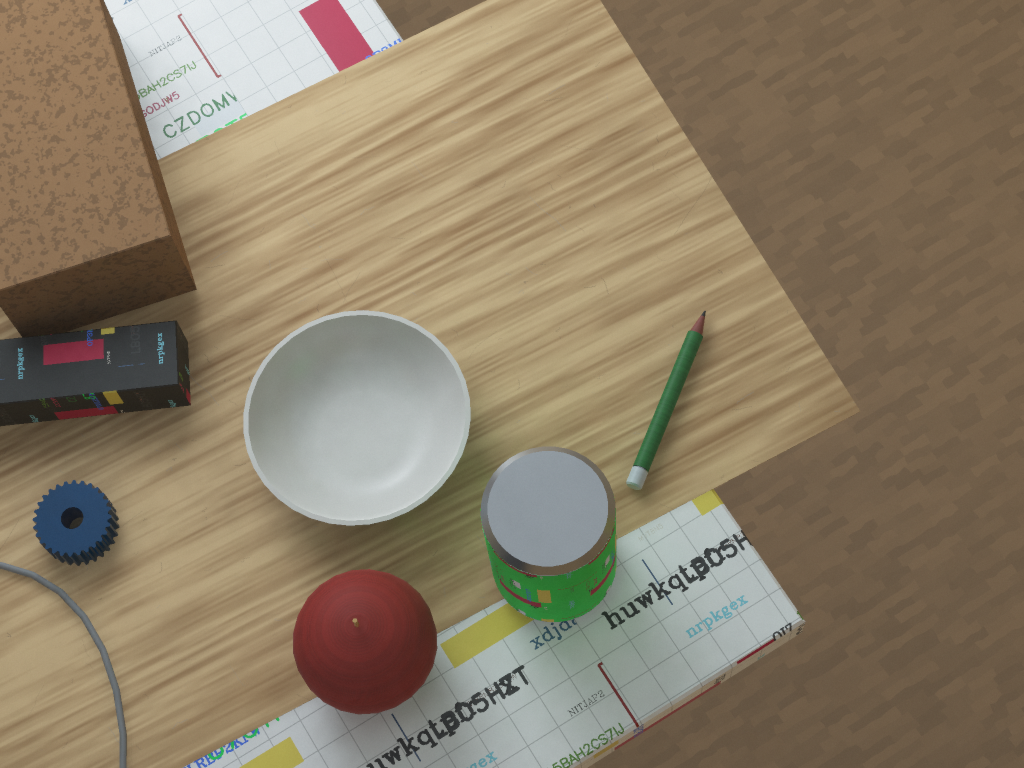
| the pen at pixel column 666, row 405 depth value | 1.3m. |
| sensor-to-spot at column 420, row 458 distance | 1.3m. |
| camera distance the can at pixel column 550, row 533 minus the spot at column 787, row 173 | -1.0m. |
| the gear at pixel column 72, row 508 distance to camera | 1.3m. |
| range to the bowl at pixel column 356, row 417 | 1.3m. |
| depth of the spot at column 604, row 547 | 1.1m. |
